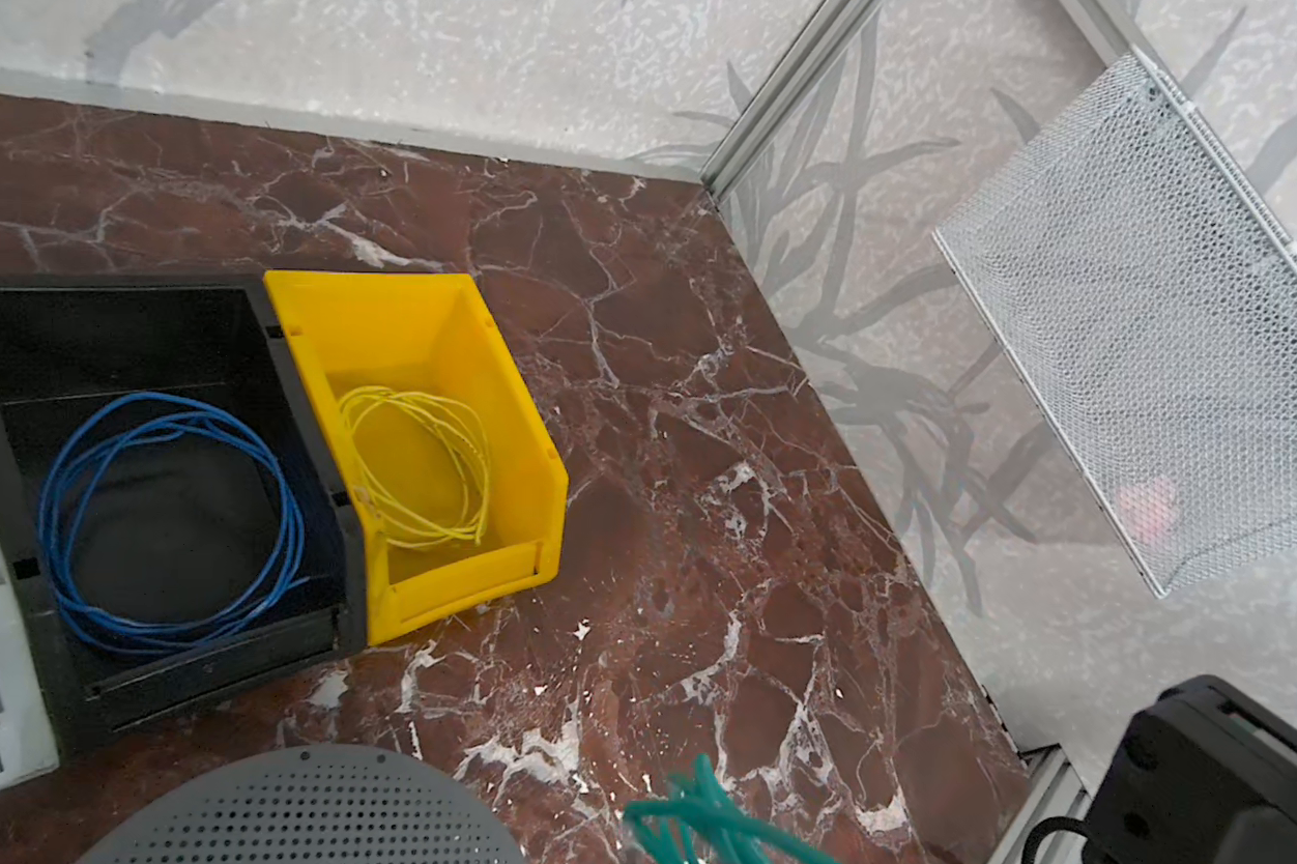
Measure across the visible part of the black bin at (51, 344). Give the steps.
True size ≈ 18.1 cm
Edges: (104, 278), (226, 695)
Apparent size = √((226 - 104)² + (695 - 278)²) = 434 px
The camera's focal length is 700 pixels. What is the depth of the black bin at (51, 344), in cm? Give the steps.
Distance = focal length × true size / apparent size = 700 × 18.1 / 434 = 29.2 cm
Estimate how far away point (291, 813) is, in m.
0.275
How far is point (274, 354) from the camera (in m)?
0.339
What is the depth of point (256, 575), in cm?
36.3
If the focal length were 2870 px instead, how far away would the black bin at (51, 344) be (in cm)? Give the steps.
Distance = focal length × true size / apparent size = 2870 × 18.1 / 434 = 119.7 cm
